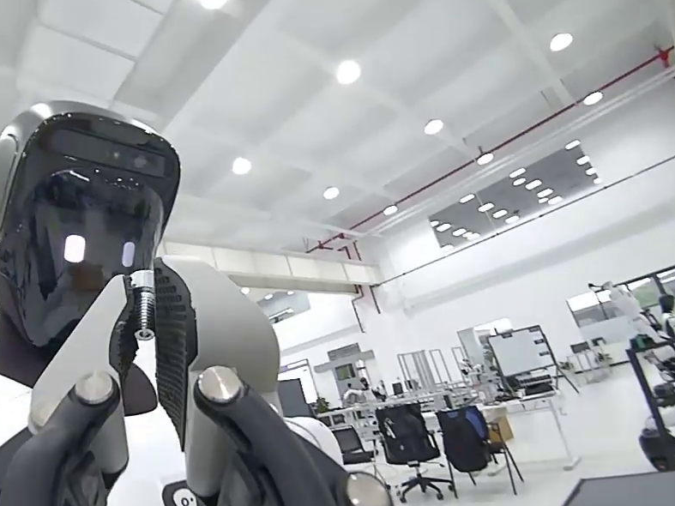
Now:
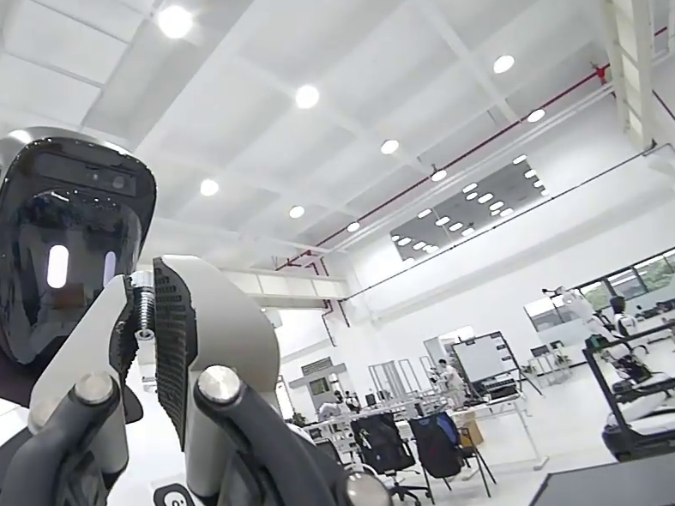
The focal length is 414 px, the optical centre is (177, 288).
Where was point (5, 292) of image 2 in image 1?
[21, 272]
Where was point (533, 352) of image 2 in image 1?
[573, 349]
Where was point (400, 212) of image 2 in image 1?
[442, 196]
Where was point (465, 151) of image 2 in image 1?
[514, 134]
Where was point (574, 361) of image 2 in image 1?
[615, 360]
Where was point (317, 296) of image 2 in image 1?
[348, 280]
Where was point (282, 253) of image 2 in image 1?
[314, 235]
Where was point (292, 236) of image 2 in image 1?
[325, 218]
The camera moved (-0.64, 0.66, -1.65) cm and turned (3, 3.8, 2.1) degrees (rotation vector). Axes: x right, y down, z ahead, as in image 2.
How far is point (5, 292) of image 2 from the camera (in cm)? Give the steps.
In image 1: (21, 272)
Lens distortion: small
Corrected for the turn = (21, 272) rotated by (-3, -3.8, -2.1) degrees = (-11, 300)
Shift in x = -11 − 5 = -16 px
Pixels from centre = -11 − 177 = -188 px
Depth = (focal length × move right − pixels from centre × move ahead) ÷ shift = (414 × (-0.64) − (-188) × (-1.65)) ÷ (-16) = (-264.96 − 310.2) ÷ (-16) = -575.16 ÷ (-16) = 35.9 cm
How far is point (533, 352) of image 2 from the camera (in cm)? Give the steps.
In image 1: (573, 349)
Lens distortion: too large to triangulate
Estimated depth ≈ 472.2 cm
